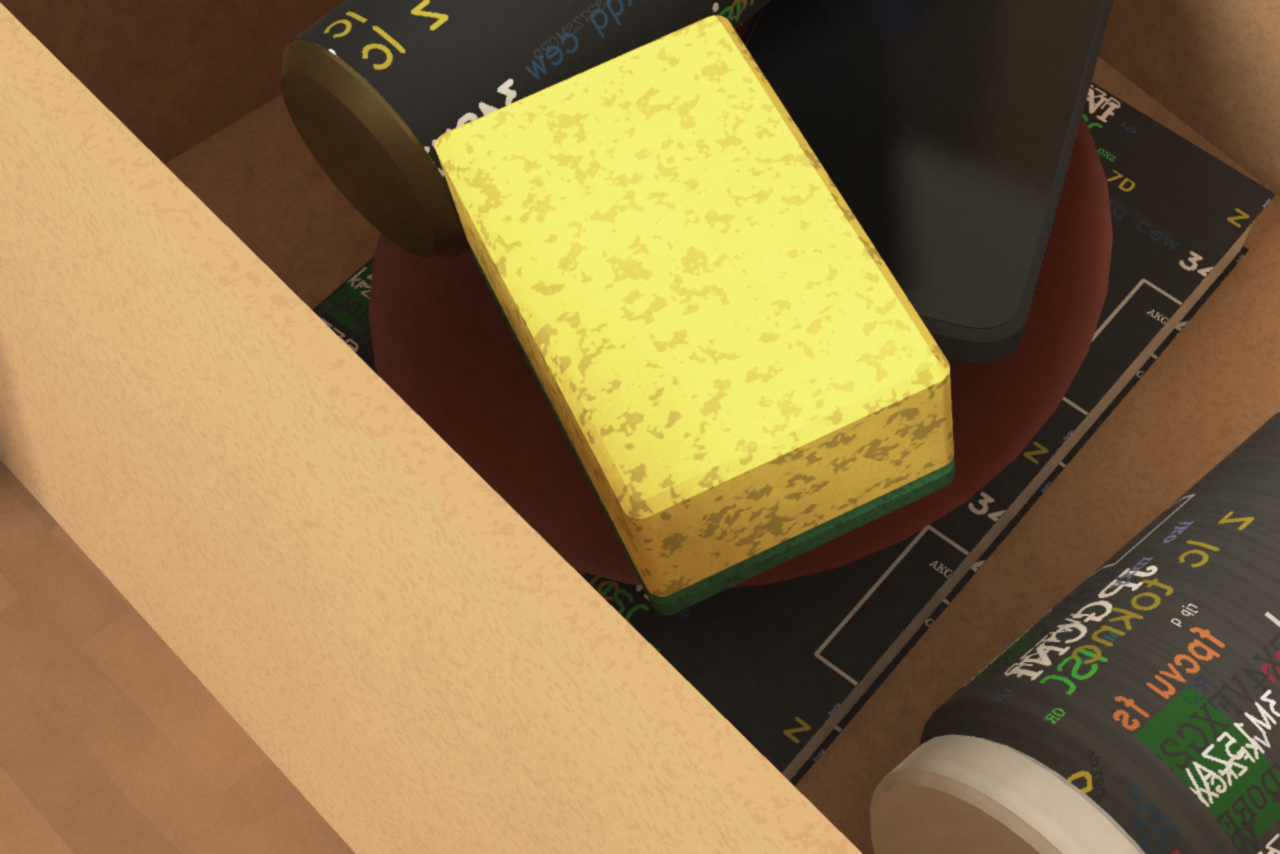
Input: Kindly provide the distance between the sponge at 701,312 and pixel 146,163. (in cm)
Output: 9.3 cm.
Input: What's the difference between how far pixel 1248,7 is and how far pixel 146,163 is from the camera (cm)?
Output: 20.8 cm.
Input: Please compute the straight-line distance between pixel 754,299 and pixel 1035,307. (in cm)
Output: 12.2 cm.
Input: depth from camera for the sponge at 701,312
(in cm)
Output: 38.2 cm.
Input: distance from camera to pixel 754,299 (cm)?
Output: 38.2 cm.
